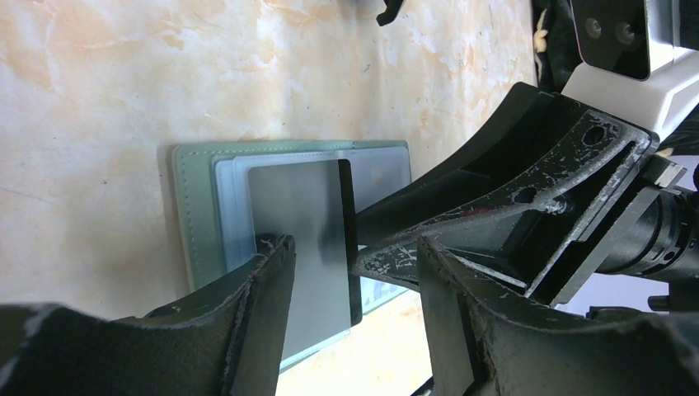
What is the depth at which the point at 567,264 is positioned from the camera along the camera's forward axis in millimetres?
160

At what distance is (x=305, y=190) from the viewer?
17.2 centimetres

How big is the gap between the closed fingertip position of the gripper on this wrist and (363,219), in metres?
0.04

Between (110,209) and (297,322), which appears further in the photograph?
(297,322)

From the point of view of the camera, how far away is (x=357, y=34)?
0.683ft

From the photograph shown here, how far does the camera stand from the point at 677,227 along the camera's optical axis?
174 mm

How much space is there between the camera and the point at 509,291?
0.293ft

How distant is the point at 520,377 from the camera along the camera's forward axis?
0.190 ft

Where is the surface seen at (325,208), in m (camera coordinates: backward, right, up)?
(-0.180, -0.015, -0.005)

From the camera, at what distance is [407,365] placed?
0.26 m

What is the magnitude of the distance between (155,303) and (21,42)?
88mm

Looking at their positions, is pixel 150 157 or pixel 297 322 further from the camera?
pixel 297 322

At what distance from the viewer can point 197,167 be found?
13.7 centimetres

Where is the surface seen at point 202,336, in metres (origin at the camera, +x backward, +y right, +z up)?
(-0.060, -0.026, -0.024)

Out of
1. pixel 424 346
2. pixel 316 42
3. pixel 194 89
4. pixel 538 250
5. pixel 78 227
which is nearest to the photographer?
pixel 78 227

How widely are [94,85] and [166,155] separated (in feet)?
0.10

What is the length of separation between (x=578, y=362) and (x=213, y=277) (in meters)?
0.13

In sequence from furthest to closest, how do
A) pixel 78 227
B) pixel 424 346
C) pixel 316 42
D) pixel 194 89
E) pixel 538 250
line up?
1. pixel 424 346
2. pixel 316 42
3. pixel 538 250
4. pixel 194 89
5. pixel 78 227

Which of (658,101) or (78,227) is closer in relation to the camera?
(78,227)

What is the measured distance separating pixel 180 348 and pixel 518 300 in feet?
0.23

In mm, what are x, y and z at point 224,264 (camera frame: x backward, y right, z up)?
(-146, -54, -27)

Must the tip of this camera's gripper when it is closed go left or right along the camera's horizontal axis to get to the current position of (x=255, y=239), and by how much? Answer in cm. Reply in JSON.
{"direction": "left", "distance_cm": 4.3}

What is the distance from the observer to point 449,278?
9.8cm

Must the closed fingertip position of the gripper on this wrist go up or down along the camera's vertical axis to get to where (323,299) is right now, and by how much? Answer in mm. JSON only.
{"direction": "down", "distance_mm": 33}

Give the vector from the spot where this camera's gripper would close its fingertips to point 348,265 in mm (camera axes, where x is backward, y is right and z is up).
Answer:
(-42, -4, -17)

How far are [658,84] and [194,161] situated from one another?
0.19m

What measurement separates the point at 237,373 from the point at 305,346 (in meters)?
0.10
